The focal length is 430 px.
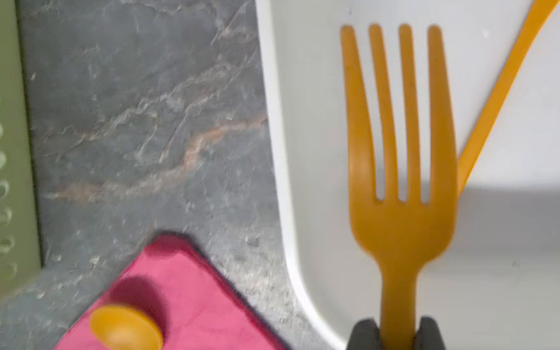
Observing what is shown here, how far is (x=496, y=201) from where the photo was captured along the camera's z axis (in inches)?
7.74

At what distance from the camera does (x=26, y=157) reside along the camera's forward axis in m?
0.289

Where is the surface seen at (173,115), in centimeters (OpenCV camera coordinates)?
(-5.3, -3.2, 25.3)

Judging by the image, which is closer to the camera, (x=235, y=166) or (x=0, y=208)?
(x=235, y=166)

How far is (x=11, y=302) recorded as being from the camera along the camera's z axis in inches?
13.19

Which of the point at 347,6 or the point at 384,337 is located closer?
the point at 384,337

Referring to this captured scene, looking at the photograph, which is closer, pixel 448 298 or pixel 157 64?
pixel 448 298

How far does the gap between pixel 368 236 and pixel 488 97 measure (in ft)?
0.431

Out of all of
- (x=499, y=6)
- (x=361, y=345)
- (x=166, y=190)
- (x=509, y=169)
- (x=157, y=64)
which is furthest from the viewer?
(x=166, y=190)

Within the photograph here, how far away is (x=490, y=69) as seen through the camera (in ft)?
0.588

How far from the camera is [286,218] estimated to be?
0.168 m

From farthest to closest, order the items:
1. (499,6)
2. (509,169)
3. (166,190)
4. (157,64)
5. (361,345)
(166,190) → (157,64) → (509,169) → (499,6) → (361,345)

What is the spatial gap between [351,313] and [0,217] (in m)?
0.202

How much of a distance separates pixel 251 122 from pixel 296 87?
7.7 cm

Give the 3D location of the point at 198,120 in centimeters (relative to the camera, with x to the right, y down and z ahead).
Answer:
(-4.0, -2.9, 24.9)

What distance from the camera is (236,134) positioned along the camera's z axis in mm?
243

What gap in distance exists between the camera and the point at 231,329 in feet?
0.906

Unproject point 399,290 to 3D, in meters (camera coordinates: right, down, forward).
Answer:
(0.024, 0.022, 0.087)

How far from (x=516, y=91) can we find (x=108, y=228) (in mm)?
240

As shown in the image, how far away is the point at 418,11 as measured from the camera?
0.183m

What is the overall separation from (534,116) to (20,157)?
0.910ft

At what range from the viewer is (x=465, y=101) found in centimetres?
18.8

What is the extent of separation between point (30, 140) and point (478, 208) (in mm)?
254
